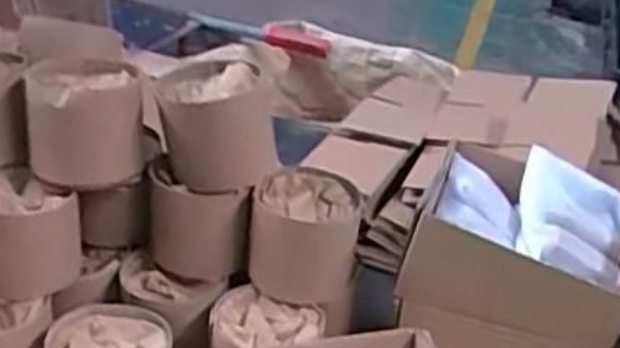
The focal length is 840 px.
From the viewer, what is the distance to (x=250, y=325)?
2.215 ft

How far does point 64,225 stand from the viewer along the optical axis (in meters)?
0.710

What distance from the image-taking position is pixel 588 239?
73.6 centimetres

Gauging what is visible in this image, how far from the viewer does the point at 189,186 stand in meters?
0.705

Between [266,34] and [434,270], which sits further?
[266,34]

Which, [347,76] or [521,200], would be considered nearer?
[521,200]

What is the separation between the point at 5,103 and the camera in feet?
2.253

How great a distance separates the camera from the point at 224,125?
758 mm

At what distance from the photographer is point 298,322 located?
688 mm

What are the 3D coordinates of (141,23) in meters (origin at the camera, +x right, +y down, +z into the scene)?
(-0.303, -0.270, 1.518)

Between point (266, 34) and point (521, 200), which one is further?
point (266, 34)

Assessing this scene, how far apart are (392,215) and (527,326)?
260 millimetres

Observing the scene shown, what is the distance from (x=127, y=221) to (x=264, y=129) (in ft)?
0.488

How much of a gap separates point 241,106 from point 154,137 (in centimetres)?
9.8

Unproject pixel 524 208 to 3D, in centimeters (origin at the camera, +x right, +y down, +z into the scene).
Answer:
(19.1, 3.0, 73.8)

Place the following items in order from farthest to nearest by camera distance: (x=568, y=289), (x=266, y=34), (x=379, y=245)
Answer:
(x=266, y=34)
(x=379, y=245)
(x=568, y=289)

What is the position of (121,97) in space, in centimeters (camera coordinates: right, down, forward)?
(-14.9, -6.0, 66.4)

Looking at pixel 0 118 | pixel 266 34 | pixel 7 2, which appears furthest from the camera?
pixel 266 34

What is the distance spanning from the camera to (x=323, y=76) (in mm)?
1634

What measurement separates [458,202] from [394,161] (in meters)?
0.252

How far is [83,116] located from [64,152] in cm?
3.8

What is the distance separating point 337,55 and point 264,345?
100.4cm

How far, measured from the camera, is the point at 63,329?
66.5 cm
